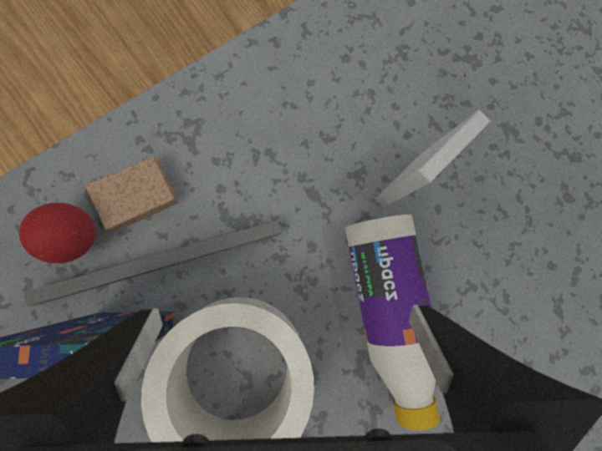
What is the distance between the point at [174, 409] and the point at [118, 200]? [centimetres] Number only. 15.1
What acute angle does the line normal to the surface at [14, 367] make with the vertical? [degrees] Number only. 0
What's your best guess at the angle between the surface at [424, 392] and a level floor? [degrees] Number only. 25
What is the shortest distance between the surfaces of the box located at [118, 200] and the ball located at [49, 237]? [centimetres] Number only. 0.5
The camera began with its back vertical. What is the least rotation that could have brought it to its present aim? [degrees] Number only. 80
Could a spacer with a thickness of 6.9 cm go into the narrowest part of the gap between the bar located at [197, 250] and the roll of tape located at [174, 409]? nope
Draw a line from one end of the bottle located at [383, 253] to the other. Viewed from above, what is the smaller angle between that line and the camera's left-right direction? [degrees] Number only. 80
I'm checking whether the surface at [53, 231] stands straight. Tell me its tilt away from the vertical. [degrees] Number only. 67
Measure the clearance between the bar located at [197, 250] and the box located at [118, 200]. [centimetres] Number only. 2.8
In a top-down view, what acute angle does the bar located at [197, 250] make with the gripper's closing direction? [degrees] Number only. 17
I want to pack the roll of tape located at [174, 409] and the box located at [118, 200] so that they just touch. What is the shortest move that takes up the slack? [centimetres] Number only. 8.3
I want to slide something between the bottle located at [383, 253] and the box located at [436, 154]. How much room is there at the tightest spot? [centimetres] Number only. 1.4
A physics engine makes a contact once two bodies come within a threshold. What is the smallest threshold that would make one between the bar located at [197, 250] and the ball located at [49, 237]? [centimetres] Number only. 1.2
